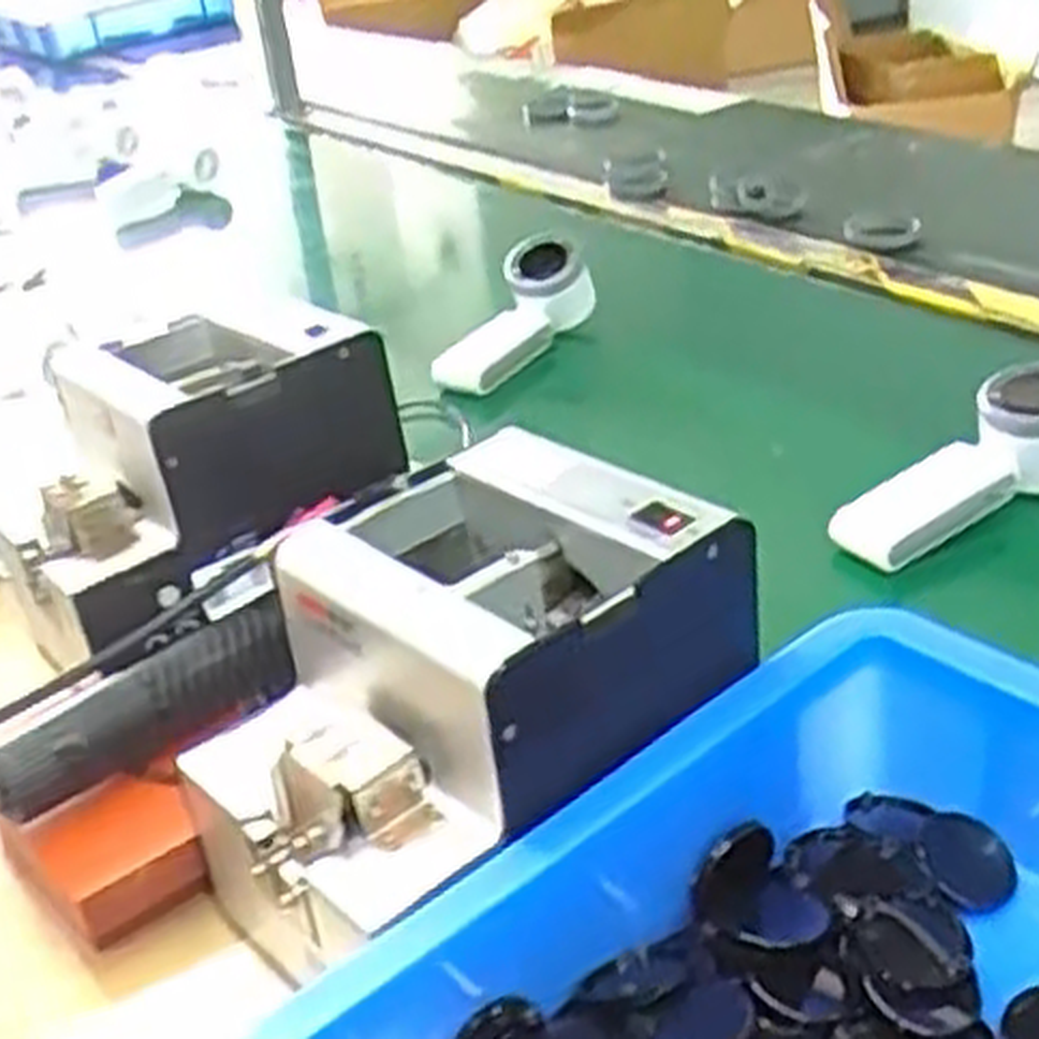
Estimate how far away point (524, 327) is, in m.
0.960
